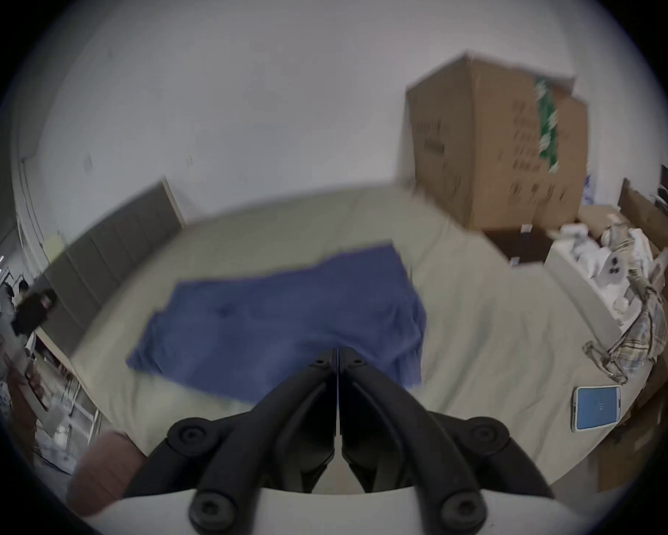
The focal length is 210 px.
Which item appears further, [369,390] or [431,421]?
[369,390]

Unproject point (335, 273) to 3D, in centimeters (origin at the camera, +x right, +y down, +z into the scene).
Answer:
(0.4, 1.2, 43.6)

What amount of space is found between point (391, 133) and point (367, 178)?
0.269 metres

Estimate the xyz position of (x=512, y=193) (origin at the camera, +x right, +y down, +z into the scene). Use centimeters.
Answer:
(49.2, -20.3, 40.7)

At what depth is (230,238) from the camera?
0.724m

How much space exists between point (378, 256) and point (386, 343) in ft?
0.701

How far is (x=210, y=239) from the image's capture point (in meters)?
0.762

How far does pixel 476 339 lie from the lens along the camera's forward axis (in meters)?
0.262

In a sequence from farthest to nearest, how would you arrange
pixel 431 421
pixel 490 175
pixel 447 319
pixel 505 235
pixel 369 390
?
pixel 505 235
pixel 490 175
pixel 447 319
pixel 369 390
pixel 431 421

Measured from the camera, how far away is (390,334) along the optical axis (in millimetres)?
304

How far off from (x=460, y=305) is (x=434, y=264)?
12.1 centimetres

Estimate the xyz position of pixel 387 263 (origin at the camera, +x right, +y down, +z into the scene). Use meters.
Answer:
(0.113, -0.008, 0.431)

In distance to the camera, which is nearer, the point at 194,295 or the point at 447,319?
the point at 447,319

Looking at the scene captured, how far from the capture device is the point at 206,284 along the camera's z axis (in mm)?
501

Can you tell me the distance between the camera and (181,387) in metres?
0.263

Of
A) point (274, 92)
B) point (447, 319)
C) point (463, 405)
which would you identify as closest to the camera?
point (463, 405)

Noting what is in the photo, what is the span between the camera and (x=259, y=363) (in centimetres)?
29.7

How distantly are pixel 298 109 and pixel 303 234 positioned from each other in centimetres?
69.8

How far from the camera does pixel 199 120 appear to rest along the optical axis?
2.655ft

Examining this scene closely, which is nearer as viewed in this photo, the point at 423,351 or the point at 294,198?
the point at 423,351

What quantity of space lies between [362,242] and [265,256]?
0.267 metres

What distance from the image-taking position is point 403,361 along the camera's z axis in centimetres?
26.6

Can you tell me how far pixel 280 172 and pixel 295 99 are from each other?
1.297 feet
